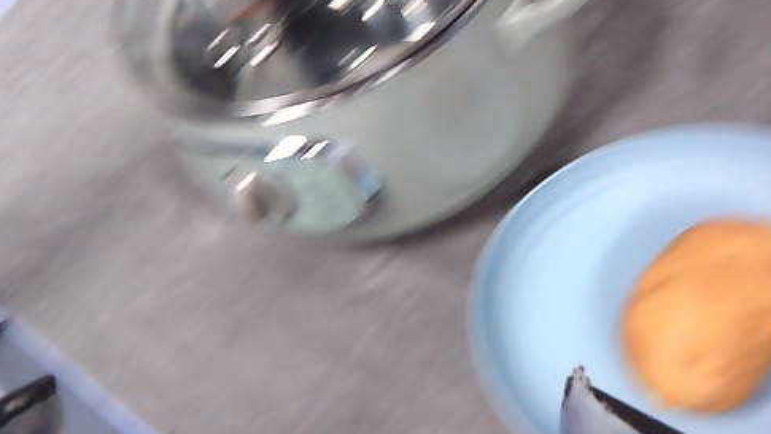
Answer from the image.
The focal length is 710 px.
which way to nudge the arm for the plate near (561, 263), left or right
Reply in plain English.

The plate near (561, 263) lies to the gripper's right.

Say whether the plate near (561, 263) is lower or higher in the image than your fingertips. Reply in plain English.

In the image, the plate near (561, 263) appears higher than the fingertips.

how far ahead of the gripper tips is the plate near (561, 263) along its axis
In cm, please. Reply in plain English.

The remaining forward travel before the fingers are even with the plate near (561, 263) is 24.0 centimetres.

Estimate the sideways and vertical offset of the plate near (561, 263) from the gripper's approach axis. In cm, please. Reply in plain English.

In the gripper frame, pointing the fingers straight at the plate near (561, 263) calls for a shift of 13.3 centimetres to the right and 6.9 centimetres down.

